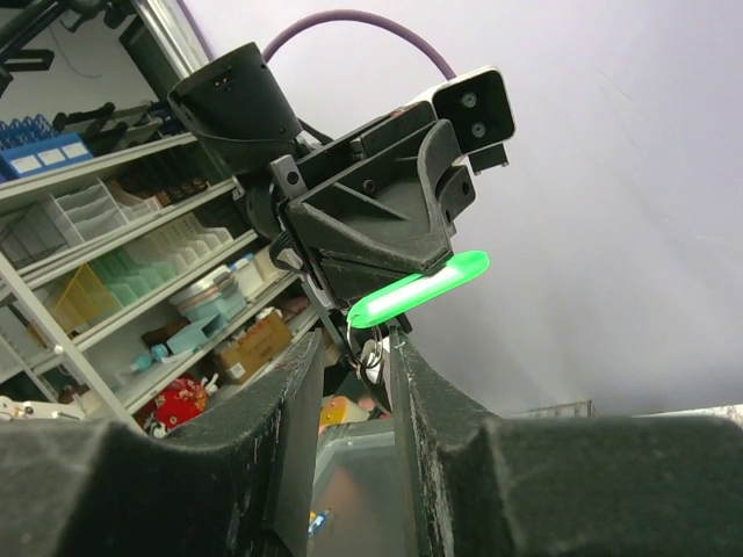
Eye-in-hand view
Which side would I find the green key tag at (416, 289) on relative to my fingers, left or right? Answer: right
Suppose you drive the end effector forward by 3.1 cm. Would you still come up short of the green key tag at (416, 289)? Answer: No.
